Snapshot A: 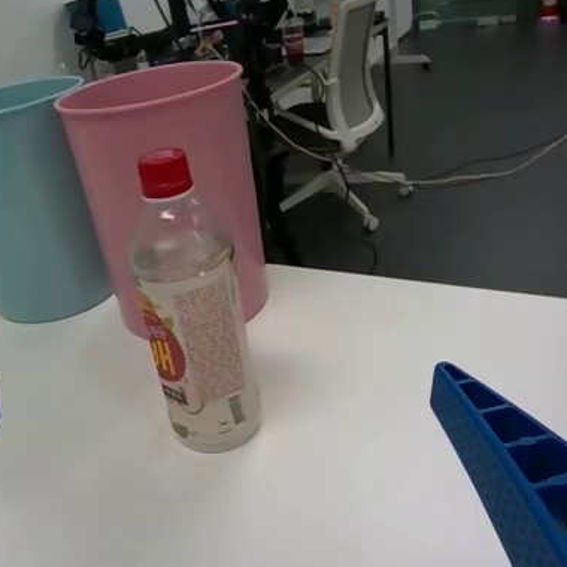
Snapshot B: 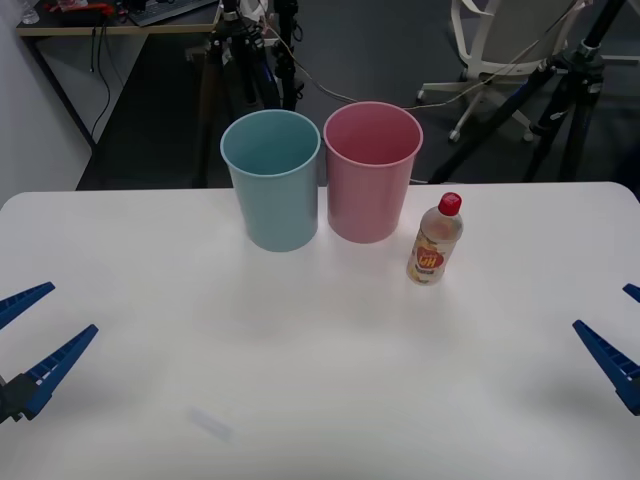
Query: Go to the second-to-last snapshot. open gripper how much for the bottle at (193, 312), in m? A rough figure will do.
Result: 0.06
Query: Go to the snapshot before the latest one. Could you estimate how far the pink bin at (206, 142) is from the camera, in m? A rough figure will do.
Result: 0.46
